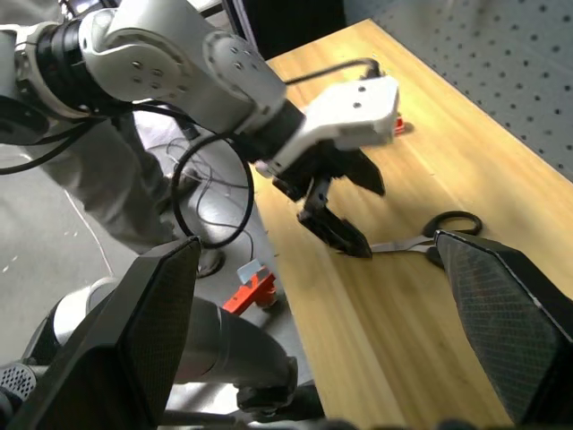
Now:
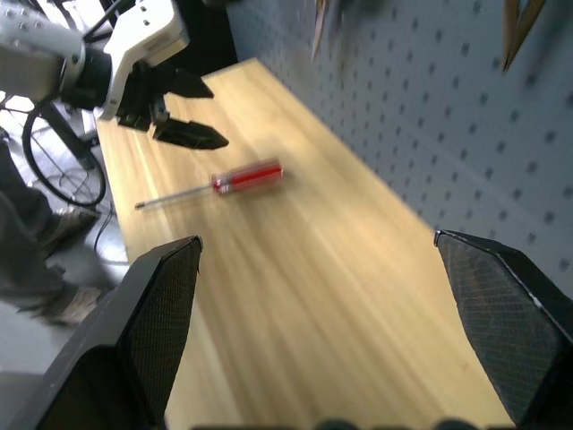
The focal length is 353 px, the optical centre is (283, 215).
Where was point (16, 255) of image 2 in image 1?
[139, 208]
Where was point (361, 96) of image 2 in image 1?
[500, 42]
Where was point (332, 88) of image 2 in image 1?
[463, 38]
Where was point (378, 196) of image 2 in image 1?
[508, 150]
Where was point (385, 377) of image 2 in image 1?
hidden
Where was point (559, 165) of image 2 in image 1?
out of view
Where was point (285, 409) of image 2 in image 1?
[410, 338]
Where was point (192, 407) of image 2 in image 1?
[321, 327]
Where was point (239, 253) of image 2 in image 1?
[361, 199]
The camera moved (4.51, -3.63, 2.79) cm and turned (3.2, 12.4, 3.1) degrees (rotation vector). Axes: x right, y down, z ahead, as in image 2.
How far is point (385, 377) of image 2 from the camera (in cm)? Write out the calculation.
Match in image 1: hidden, so can't triangulate
Estimated depth: about 27.4 cm
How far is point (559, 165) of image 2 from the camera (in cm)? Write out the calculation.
Match in image 1: out of view, so can't triangulate
Estimated depth: about 20.0 cm
